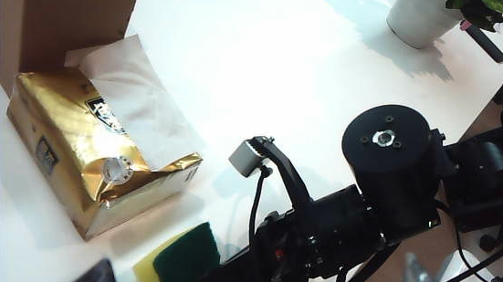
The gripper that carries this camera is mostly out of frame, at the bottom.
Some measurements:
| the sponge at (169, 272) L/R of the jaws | Left. |
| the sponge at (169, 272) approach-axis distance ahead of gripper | 157 mm. |
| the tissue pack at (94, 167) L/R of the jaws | Left. |
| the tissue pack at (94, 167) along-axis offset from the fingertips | 189 mm. |
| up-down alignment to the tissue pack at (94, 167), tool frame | Down by 113 mm. |
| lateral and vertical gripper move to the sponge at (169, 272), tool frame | Left by 93 mm, then down by 190 mm. |
